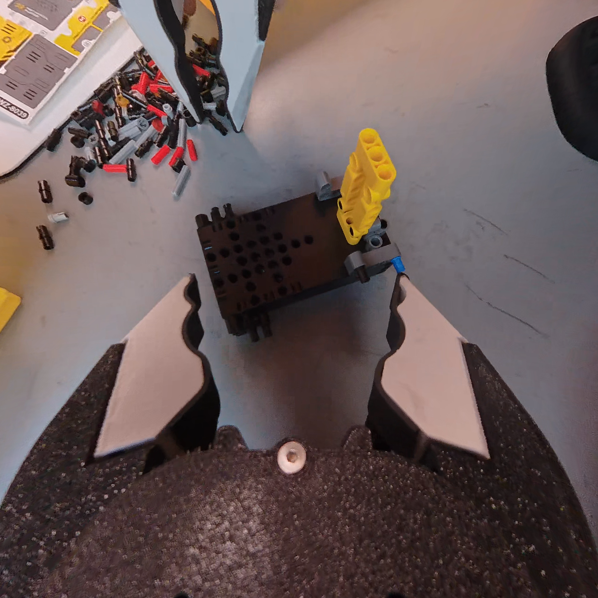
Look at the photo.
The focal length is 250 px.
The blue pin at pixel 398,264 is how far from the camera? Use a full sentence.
The blue pin at pixel 398,264 has a depth from the camera of 5.4 inches.
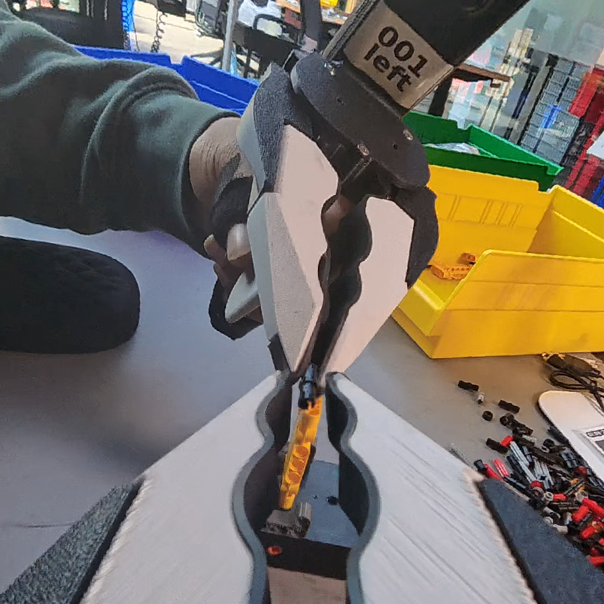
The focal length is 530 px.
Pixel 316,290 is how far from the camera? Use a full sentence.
Pixel 316,290 has a depth from the camera of 6.9 inches.
